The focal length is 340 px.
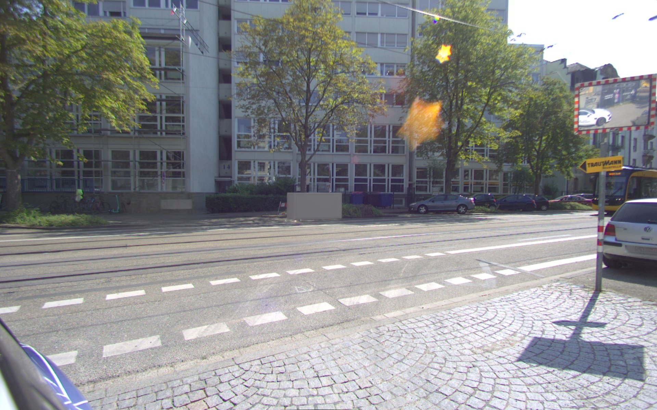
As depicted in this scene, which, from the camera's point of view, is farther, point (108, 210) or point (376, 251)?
point (108, 210)

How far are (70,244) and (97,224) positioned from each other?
5.17m

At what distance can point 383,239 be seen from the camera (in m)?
10.3

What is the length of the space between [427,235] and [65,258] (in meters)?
9.87

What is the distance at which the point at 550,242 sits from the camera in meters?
10.1

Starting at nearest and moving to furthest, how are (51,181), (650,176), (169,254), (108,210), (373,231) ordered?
(169,254) → (373,231) → (108,210) → (51,181) → (650,176)

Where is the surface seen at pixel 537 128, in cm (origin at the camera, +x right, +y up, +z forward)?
(1899, 646, 3029)

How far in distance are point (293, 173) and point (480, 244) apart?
23.0m

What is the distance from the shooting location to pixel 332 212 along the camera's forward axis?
734 inches

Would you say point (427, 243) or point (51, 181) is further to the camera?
point (51, 181)

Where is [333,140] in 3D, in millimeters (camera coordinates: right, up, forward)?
(987, 5901, 32906)

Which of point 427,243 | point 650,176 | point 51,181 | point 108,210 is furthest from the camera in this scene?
point 650,176

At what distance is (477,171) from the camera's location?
43.9 metres

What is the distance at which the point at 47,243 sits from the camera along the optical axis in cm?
882

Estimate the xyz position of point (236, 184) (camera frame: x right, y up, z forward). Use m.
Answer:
(-7.91, 1.72, 30.95)

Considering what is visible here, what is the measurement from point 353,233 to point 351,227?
7.35ft

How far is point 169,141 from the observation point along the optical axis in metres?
23.5

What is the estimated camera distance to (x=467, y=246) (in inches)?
353

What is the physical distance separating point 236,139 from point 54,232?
67.0 ft

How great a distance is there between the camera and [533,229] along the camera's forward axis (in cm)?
1388

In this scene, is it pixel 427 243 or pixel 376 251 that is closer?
pixel 376 251

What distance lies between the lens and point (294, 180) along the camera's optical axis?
93.4ft

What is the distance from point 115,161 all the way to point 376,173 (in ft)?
76.4
